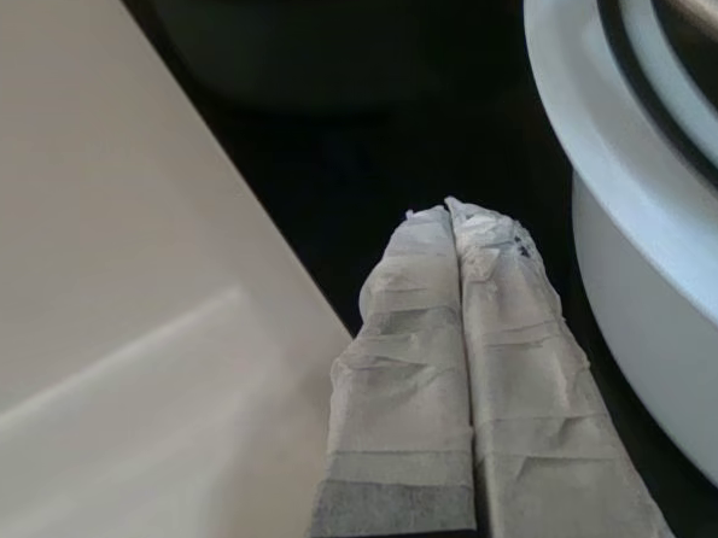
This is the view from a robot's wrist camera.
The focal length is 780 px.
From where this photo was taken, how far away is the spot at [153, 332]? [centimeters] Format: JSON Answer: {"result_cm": 33.1}
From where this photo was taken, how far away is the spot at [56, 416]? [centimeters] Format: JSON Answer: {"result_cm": 31.5}
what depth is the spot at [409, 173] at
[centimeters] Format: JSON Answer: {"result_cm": 36.0}
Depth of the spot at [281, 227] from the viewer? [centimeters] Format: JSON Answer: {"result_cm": 35.1}
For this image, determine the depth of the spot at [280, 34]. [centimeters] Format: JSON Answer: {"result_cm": 44.5}
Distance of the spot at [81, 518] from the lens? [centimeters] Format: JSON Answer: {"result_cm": 28.5}
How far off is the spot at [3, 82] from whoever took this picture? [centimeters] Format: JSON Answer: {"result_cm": 47.2}
